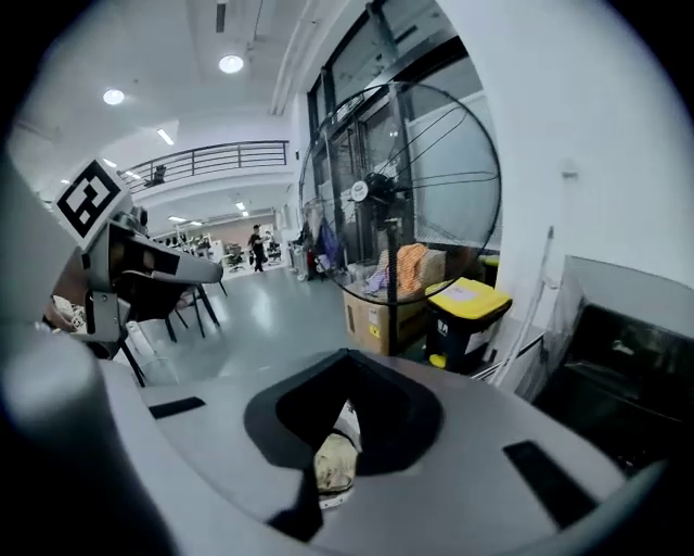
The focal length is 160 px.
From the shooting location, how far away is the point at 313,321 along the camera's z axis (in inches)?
67.58

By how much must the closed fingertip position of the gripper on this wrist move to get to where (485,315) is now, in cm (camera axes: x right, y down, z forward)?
(67.6, 15.7, 54.5)

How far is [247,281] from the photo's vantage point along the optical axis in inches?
138.03

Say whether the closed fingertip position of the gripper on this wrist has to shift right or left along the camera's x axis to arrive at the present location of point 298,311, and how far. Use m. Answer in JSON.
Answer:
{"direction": "left", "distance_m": 0.623}

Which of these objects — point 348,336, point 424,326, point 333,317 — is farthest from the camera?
point 333,317

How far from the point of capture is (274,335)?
5.062 feet

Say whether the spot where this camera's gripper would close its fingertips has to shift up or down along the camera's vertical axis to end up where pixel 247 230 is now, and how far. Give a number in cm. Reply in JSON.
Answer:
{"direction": "up", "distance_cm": 149.2}

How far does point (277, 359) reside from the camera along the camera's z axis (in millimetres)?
1199

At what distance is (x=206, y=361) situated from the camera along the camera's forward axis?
114.4cm

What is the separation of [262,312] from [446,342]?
2.117 m

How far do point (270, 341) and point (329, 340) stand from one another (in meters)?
0.594

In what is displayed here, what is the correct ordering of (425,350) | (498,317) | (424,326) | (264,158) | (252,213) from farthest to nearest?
1. (252,213)
2. (264,158)
3. (424,326)
4. (425,350)
5. (498,317)

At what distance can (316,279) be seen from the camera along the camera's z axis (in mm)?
3116

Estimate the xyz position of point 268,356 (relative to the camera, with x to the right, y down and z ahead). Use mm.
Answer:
(-690, 724, 1237)

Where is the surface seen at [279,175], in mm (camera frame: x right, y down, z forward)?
(-1982, -2779, 4082)

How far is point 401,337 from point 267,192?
5726 mm

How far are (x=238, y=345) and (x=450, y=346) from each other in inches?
71.30

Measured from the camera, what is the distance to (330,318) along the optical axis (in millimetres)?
1752

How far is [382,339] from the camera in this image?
1006 millimetres

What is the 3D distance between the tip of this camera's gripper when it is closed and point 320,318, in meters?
1.747

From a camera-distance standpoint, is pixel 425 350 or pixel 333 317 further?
pixel 333 317

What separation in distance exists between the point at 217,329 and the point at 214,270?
2.216m

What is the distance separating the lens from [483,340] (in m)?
0.751

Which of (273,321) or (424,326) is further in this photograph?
(273,321)

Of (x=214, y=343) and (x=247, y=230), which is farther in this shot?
(x=247, y=230)

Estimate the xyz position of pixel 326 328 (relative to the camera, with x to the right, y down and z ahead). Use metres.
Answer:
(-0.215, 0.557, 1.574)

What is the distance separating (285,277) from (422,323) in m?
3.046
